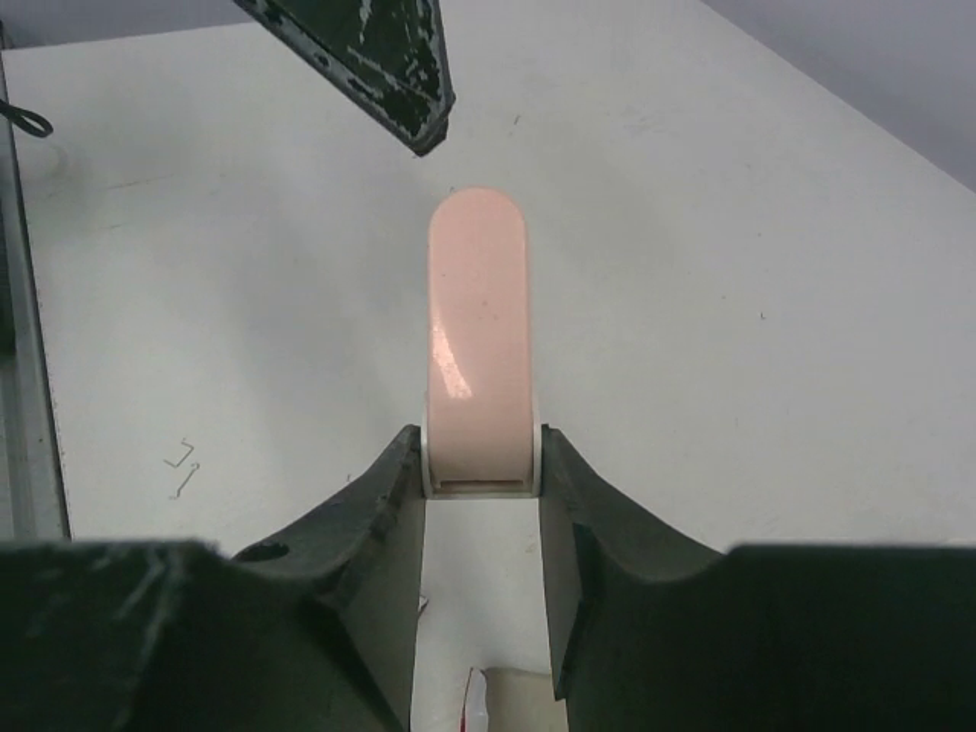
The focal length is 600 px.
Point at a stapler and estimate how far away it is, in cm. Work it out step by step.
Location: (479, 336)
Edges: (481, 188), (481, 497)
Apparent span = 497 − 188 = 309 px
True span ≈ 6.6 cm
Distance = focal length × true span ÷ apparent span = 600 × 6.6 ÷ 309 = 12.8 cm
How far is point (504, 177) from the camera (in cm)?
45.5
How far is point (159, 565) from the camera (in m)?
0.033
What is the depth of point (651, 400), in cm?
34.7
